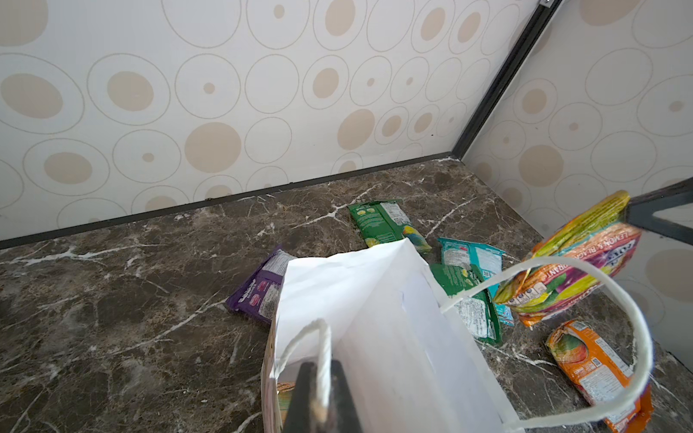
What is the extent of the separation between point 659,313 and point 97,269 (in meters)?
1.102

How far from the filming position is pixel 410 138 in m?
0.834

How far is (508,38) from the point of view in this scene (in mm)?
756

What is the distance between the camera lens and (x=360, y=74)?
59.8 centimetres

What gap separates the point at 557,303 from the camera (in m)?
0.276

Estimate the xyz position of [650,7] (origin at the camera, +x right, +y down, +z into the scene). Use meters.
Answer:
(0.581, -0.377, 0.609)

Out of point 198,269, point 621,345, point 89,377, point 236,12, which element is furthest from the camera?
point 621,345

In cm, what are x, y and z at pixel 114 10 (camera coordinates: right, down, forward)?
(-28.9, -24.0, 32.8)

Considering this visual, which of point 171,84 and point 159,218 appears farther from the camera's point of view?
point 159,218

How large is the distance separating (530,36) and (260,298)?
0.856m

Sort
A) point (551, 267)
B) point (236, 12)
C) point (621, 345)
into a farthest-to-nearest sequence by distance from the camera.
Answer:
point (621, 345) → point (236, 12) → point (551, 267)

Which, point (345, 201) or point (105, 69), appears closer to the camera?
point (105, 69)

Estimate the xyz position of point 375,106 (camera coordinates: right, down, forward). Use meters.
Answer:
(0.064, -0.242, 0.684)

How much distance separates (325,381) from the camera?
82mm

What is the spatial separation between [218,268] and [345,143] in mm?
405

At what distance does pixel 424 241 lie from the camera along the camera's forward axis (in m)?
0.626

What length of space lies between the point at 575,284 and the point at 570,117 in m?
0.650

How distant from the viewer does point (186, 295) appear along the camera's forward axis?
0.438 metres

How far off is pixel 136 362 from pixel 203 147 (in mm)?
342

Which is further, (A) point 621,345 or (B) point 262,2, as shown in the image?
(A) point 621,345

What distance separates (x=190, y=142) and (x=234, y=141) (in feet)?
0.262

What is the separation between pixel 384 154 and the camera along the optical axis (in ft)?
2.694

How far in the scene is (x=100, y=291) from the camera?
0.405 metres
